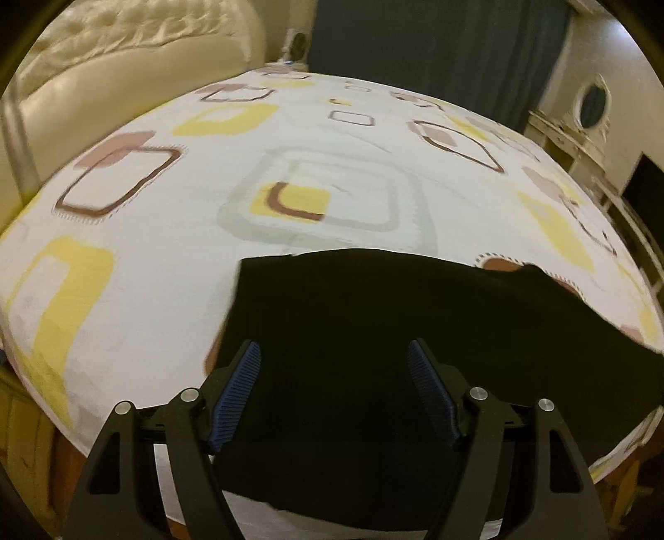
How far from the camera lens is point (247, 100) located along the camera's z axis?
0.583m

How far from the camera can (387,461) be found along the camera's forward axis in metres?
0.119

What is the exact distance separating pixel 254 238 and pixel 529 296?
0.953 ft

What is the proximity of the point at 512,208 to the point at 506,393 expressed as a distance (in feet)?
1.174

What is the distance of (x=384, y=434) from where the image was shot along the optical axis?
132 millimetres

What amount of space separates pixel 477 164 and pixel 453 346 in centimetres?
48.8

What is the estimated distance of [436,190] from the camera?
0.345m

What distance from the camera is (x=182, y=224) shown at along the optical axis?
235 millimetres

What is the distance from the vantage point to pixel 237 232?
0.238m

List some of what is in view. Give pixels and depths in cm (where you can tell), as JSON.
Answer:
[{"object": "dark screen", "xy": [643, 187]}, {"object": "cream tufted headboard", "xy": [125, 62]}, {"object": "oval mirror", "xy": [594, 104]}, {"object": "white sheet", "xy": [374, 137], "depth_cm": 45.2}, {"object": "dark curtain", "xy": [436, 50]}]

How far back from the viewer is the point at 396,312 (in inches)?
7.42

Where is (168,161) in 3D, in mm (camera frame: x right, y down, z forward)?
(-275, -190, 323)

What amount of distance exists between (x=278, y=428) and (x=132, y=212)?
0.300 meters

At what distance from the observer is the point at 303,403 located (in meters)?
0.141

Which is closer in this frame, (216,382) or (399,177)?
(216,382)

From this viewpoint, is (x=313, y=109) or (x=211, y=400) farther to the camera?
(x=313, y=109)

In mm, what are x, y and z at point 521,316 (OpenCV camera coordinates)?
(184, 39, 198)
